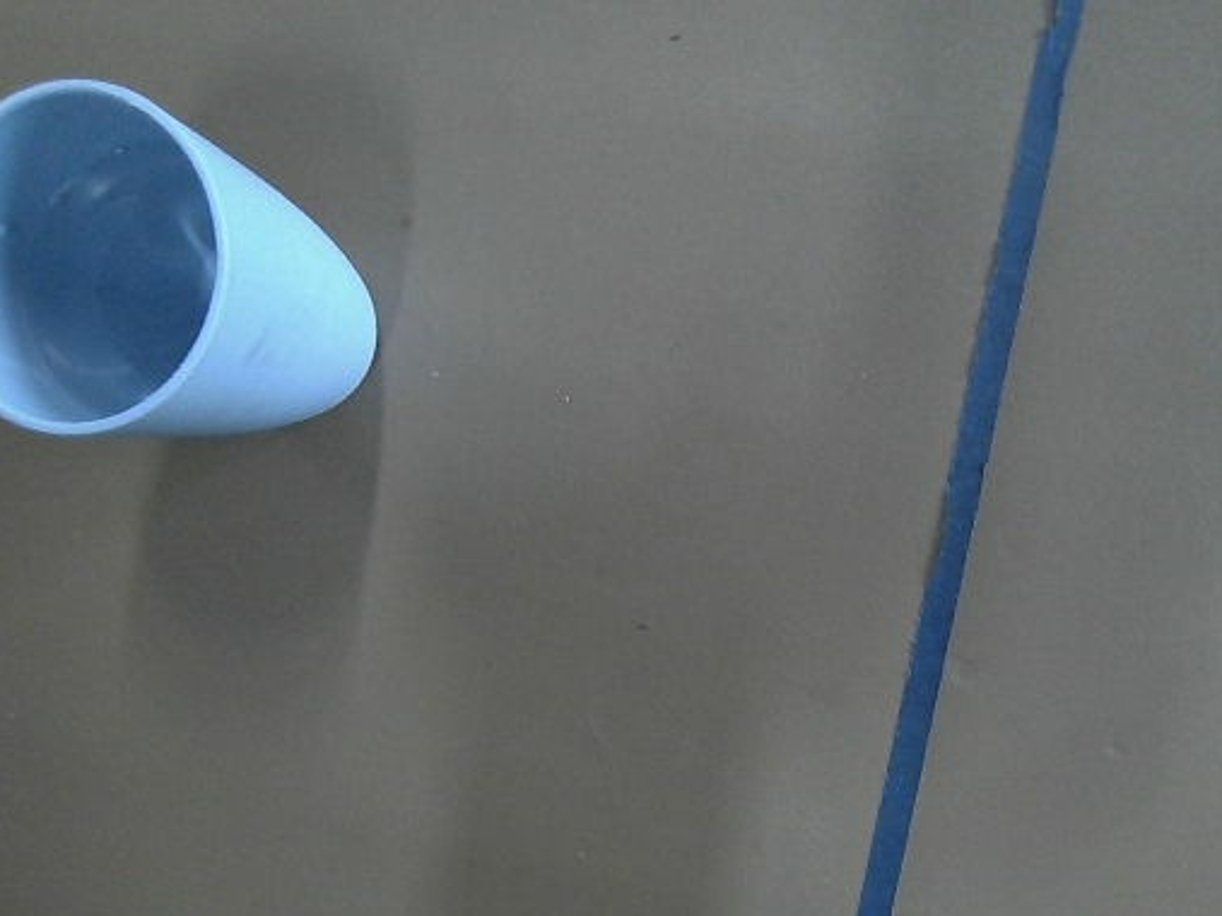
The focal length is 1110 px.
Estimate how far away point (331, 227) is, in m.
0.35
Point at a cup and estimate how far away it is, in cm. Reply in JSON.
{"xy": [124, 283], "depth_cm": 31.0}
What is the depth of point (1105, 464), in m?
0.32
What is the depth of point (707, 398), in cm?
33.5
